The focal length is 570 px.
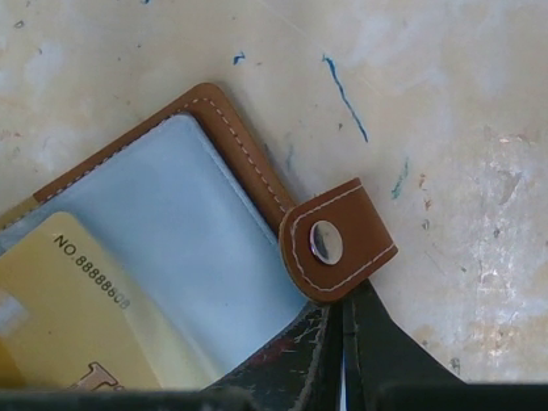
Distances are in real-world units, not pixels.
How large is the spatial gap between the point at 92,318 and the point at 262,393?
87 millimetres

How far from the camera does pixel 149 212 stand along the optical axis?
150 millimetres

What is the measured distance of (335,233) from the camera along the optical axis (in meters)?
0.15

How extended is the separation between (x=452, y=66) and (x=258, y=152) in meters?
0.06

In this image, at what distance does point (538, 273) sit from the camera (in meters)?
0.15

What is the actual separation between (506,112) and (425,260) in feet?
0.15

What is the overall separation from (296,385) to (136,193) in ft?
0.28

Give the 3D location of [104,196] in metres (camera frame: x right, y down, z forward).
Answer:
(-0.042, -0.002, 0.151)

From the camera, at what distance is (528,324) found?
0.15 meters

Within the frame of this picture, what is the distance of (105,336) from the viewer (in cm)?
15.1

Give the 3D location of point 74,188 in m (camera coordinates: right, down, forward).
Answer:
(-0.050, -0.004, 0.153)

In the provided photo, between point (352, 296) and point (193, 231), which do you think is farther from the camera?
point (193, 231)

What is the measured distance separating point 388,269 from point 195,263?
0.05 m

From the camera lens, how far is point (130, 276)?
15.3cm

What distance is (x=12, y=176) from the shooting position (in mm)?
163

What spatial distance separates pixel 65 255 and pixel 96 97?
0.04 m

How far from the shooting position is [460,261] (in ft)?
0.49

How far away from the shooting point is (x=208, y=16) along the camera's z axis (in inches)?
5.88

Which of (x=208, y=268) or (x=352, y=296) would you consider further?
(x=208, y=268)

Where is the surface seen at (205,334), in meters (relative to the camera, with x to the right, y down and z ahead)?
(-0.017, 0.034, 0.153)
